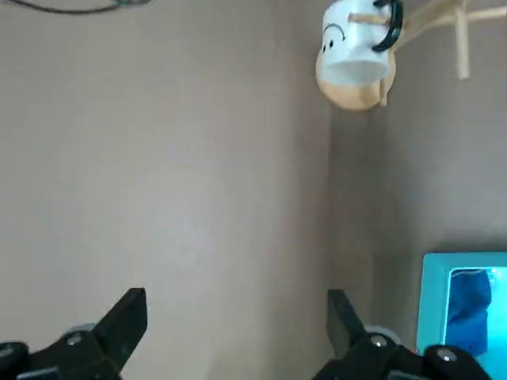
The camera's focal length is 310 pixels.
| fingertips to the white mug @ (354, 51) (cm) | 34.5 |
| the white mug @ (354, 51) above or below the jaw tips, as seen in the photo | above |
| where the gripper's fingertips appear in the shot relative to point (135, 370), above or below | above |
